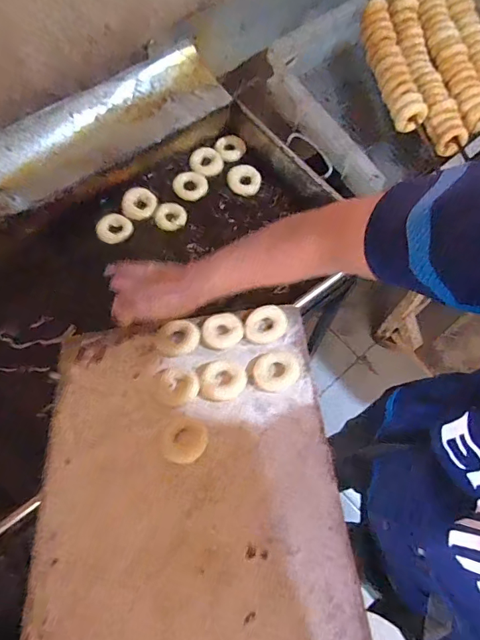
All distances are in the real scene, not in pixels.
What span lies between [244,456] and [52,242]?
0.589 metres

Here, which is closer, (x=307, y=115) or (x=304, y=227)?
(x=304, y=227)

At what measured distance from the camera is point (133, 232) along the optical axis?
929 millimetres

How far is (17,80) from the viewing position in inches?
30.21

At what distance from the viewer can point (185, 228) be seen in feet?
3.072

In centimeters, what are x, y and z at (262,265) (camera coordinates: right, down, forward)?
(2.7, -6.7, 53.4)

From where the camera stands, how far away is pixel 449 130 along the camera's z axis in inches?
38.80

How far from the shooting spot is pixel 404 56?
1.040 metres

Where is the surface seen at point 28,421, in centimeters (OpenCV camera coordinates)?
(-43.0, 20.7, 88.7)

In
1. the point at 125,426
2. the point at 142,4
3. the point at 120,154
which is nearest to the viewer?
the point at 125,426

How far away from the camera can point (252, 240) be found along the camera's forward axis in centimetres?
51.8

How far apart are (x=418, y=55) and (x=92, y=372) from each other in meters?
1.064

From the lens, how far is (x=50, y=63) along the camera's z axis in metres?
0.791

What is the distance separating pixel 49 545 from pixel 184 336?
35.9cm

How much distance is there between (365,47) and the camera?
106.4 centimetres

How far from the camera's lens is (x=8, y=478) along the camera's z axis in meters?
0.842

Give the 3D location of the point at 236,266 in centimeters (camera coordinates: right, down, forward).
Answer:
(-0.5, -6.8, 54.9)

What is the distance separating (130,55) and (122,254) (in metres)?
0.403

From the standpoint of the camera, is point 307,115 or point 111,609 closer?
point 111,609

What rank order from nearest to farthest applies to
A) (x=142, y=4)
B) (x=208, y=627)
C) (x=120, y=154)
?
(x=208, y=627)
(x=142, y=4)
(x=120, y=154)

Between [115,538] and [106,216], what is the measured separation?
621 millimetres

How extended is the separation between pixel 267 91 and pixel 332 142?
0.277m
